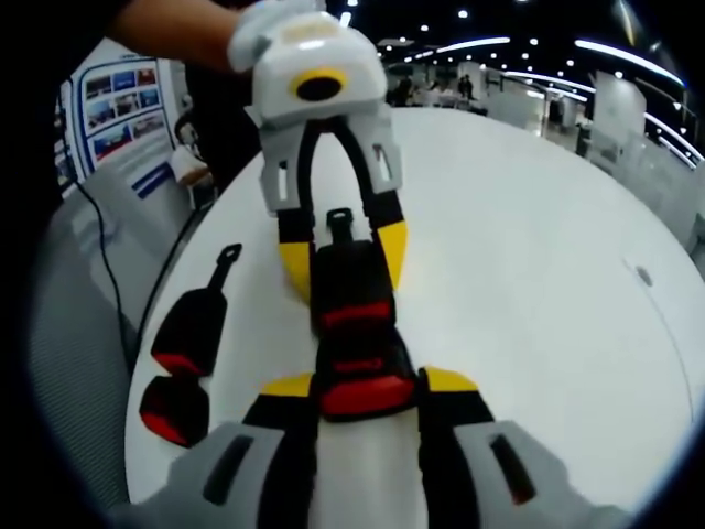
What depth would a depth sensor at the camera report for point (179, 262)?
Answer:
23.7 cm.
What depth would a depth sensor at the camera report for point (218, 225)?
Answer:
28.9 cm.
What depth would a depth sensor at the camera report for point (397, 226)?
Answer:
15.1 cm.
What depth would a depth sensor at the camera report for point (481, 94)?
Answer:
362.7 cm.
